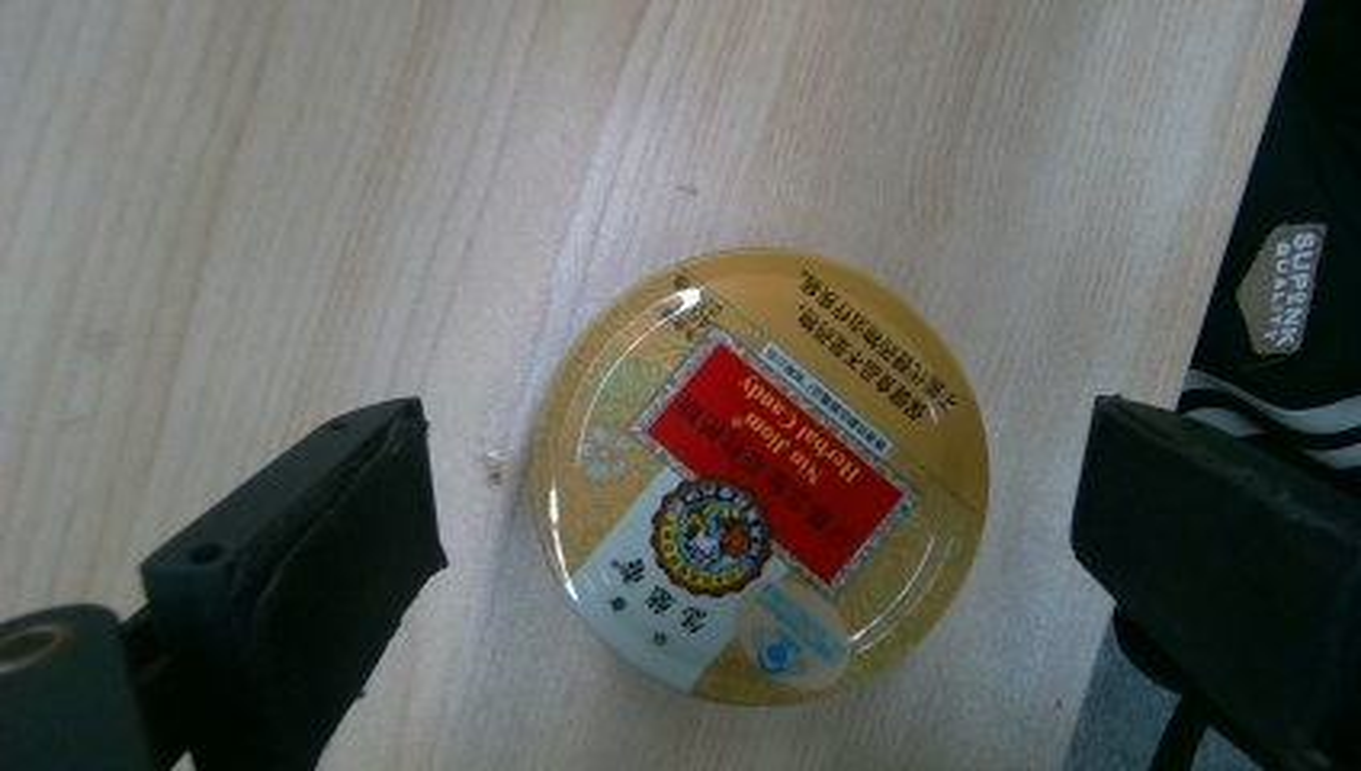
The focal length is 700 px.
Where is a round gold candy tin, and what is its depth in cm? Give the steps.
Pixel: (762, 444)
Edge pixels: (600, 318), (920, 638)
Size in pixels = √((920 - 600)² + (638 - 318)²) = 453 px
Physical size ≈ 6.8 cm
Depth = focal length · physical size / size in pixels = 700 · 6.8 / 453 = 10.5 cm
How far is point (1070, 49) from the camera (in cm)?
12.9
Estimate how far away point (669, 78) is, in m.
0.129
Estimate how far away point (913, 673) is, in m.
0.128
